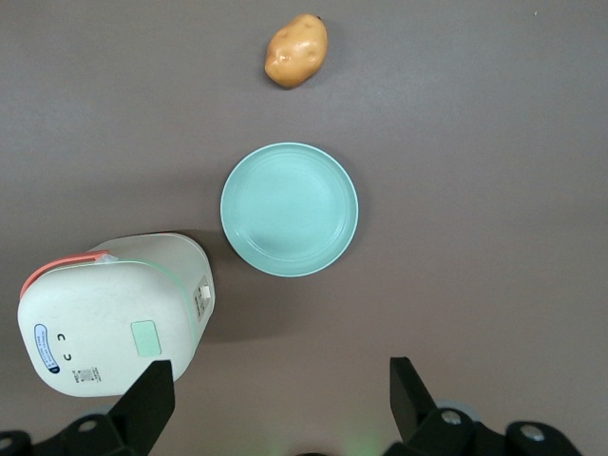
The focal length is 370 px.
What's the image-vertical offset of the plate at <290, 206> from the gripper's line in the wrist camera? -> 3.5 cm up
What forward distance along the gripper's axis separates the fingertips from the pale green button at <144, 330>? -> 23.7 cm
If the end effector travels 20 cm straight along where it's pointed, does it stop short of the plate at <290, 206>? -> yes
